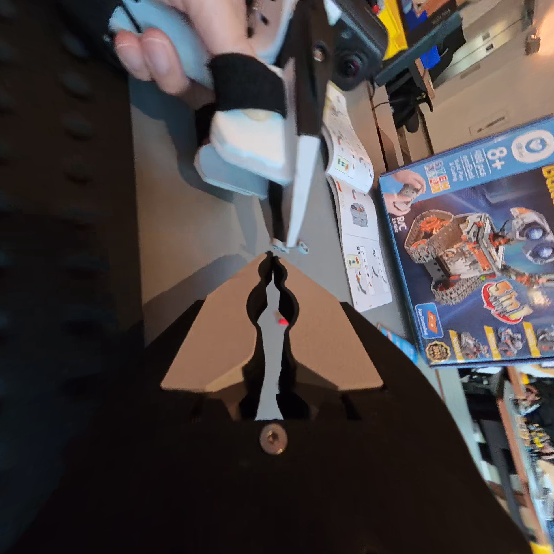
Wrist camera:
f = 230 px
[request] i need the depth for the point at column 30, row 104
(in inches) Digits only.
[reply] 3.7
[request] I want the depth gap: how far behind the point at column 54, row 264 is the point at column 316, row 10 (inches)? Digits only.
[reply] 1.0
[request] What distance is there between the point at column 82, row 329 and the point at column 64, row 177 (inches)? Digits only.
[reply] 2.5
